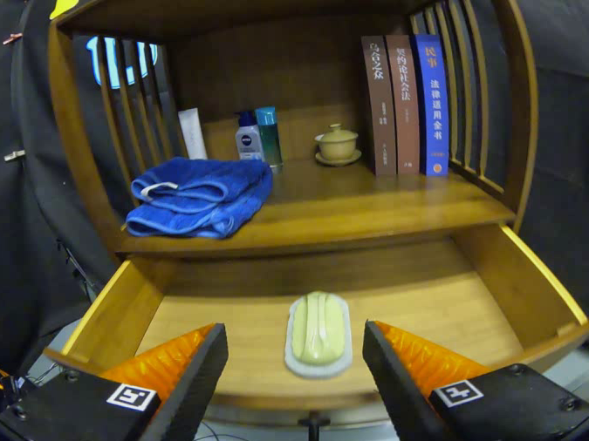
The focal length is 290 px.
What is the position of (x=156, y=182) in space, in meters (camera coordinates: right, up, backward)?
(-0.199, 0.062, -0.375)

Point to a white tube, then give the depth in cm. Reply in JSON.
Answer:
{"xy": [193, 133], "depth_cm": 51.8}

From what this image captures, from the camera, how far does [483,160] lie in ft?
1.128

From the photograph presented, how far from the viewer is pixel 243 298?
395mm

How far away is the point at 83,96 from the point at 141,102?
2.272 ft

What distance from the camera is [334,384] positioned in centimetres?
25.2

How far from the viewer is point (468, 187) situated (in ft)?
1.199

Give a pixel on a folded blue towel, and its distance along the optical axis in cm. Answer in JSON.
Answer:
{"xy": [201, 195], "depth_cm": 35.4}

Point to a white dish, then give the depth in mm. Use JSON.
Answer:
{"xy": [319, 333], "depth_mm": 282}

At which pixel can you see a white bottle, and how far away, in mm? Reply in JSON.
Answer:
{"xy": [249, 138], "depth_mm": 538}

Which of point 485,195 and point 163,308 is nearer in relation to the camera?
point 485,195

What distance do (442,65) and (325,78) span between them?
0.253 m

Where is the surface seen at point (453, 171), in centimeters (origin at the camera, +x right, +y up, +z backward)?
(27.5, 9.6, -43.3)

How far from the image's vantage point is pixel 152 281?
1.258ft

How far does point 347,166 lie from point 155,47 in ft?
1.652

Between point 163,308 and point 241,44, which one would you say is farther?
point 241,44

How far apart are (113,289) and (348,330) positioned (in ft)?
0.942

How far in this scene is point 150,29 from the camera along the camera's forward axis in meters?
0.338

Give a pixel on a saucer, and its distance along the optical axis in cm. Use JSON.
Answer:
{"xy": [338, 160], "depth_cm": 51.3}

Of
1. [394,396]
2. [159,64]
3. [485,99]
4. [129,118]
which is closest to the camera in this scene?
[394,396]

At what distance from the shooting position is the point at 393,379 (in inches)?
3.52

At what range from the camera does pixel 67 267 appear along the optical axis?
3.479ft
